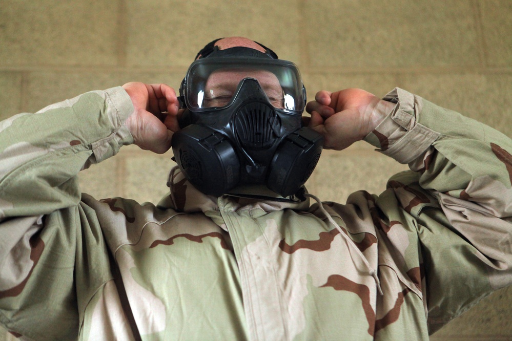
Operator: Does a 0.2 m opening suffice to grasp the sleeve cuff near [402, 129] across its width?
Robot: Yes
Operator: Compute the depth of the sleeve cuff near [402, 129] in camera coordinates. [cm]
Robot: 116.7 cm
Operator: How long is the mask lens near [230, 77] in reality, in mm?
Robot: 171 mm
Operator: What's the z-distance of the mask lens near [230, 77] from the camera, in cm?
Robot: 116.1 cm
